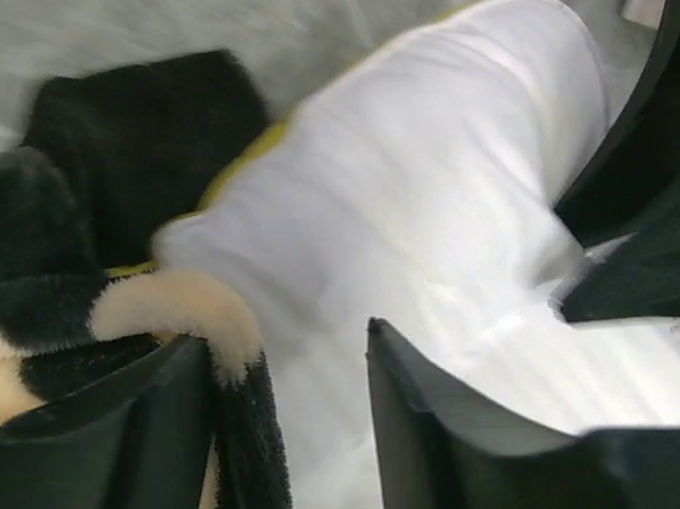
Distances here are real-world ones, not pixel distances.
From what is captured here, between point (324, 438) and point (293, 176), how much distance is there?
9.8 centimetres

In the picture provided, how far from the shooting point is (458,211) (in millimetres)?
207

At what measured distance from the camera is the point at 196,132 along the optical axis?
21.7 cm

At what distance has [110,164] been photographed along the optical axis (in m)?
0.190

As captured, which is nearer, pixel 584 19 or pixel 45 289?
pixel 45 289

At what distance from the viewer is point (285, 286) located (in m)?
0.185

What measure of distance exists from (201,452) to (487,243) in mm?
140

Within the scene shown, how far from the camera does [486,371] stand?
22.1cm

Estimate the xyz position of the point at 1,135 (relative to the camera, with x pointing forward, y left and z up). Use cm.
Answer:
(20.7, 14.0, 5.0)

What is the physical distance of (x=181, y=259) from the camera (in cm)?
17.6

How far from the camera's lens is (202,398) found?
118 millimetres

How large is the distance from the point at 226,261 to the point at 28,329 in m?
0.068

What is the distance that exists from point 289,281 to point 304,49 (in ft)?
0.436

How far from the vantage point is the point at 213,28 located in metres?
0.239

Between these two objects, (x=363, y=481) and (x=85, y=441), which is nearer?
(x=85, y=441)

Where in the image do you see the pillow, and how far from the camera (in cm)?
(424, 198), 20.3 cm

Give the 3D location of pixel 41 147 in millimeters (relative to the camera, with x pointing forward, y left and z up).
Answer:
(190, 113, 41)

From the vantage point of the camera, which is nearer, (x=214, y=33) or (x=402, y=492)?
(x=402, y=492)
